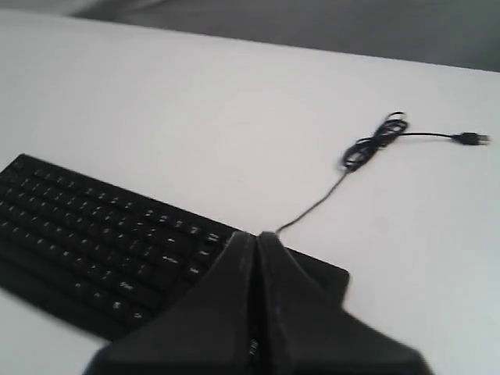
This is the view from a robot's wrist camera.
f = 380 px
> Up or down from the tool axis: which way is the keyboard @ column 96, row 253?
down
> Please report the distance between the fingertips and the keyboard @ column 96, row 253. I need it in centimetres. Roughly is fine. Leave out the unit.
31
